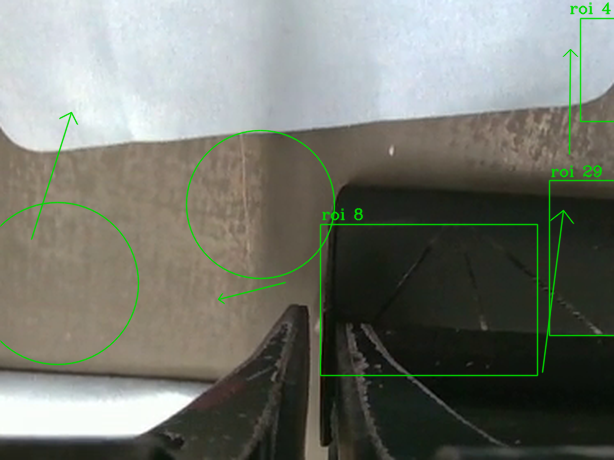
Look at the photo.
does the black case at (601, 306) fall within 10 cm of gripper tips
Yep.
